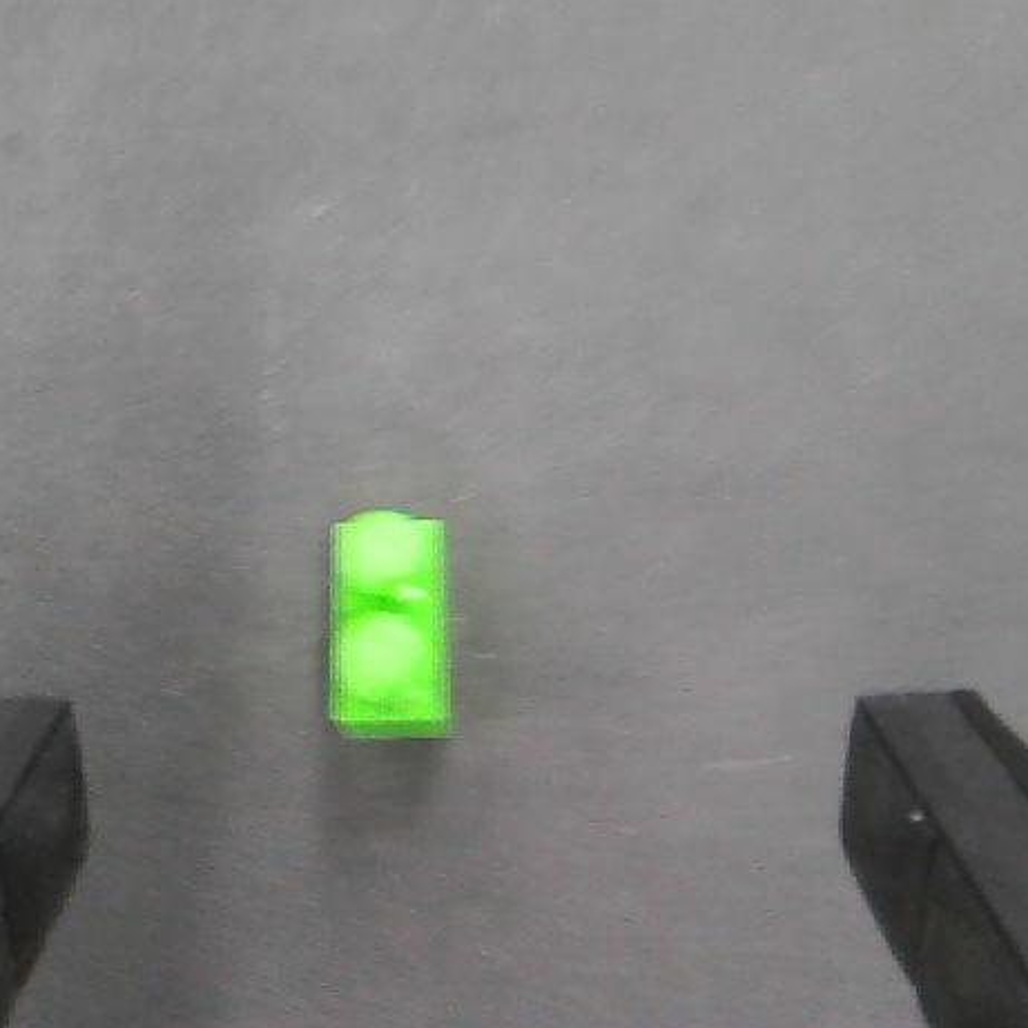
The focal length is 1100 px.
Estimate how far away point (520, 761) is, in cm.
35.1
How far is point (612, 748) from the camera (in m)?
0.352
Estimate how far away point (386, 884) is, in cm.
33.9
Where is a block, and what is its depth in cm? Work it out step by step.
Pixel: (393, 629)
Opposite edges: (390, 509), (390, 736)
Size in pixels = 736 − 509 = 227 px
True size ≈ 7.0 cm
Depth = focal length × true size / size in pixels = 1100 × 7.0 / 227 = 33.9 cm
